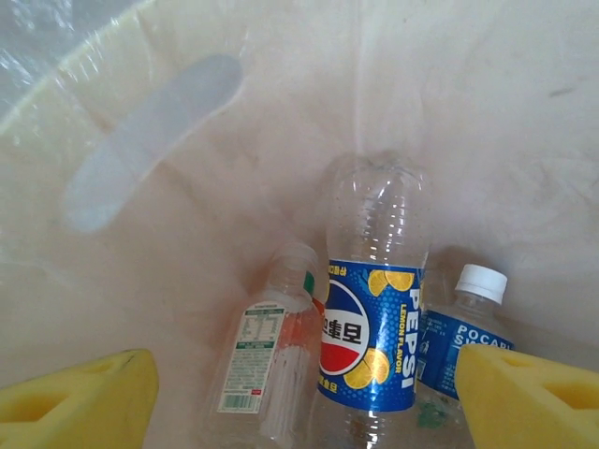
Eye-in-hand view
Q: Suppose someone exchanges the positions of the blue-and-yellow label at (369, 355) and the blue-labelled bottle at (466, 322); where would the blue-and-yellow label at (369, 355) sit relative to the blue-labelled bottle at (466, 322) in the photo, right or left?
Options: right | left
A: right
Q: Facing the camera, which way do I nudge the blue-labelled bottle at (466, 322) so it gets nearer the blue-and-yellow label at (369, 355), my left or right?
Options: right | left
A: right
